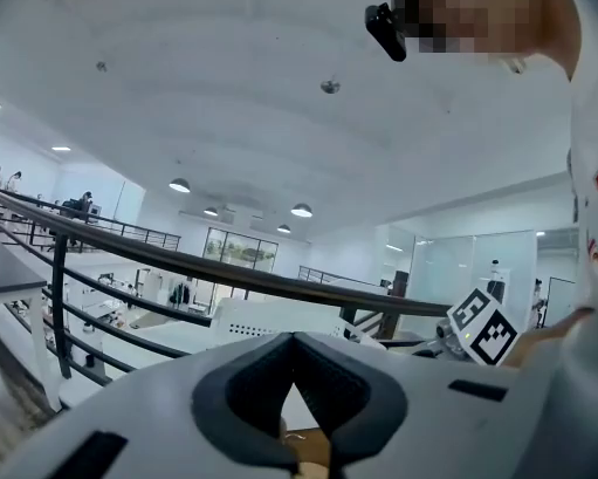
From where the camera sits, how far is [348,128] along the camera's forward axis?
9.637ft

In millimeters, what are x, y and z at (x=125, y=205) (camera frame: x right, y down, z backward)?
(-4858, -1023, -3701)

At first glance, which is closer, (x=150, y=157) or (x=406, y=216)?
(x=406, y=216)

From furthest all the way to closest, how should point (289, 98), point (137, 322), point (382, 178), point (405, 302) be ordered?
1. point (137, 322)
2. point (382, 178)
3. point (289, 98)
4. point (405, 302)

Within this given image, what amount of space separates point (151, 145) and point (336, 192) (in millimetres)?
5450

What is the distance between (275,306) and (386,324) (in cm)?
258.6

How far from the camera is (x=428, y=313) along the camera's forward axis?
0.81 m

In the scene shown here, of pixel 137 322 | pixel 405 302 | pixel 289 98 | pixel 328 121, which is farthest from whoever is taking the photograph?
pixel 137 322

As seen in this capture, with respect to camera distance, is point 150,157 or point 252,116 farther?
point 150,157

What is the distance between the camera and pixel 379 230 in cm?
364.2

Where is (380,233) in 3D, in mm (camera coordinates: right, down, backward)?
(1756, -134, -3637)

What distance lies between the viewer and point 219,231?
6.53m

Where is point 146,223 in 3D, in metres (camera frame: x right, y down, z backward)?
(-4.912, -0.583, -4.625)

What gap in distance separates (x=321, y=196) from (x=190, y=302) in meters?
7.03

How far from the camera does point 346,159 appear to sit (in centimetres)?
383.8

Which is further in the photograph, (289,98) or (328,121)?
(328,121)

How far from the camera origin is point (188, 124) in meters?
3.21

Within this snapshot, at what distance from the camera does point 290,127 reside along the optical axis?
3190 mm

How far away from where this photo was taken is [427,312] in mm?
805

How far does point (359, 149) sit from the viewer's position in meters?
3.41

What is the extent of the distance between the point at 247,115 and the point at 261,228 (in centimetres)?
442.4

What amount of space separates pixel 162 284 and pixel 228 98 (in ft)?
25.11

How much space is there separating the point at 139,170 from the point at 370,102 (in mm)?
5571
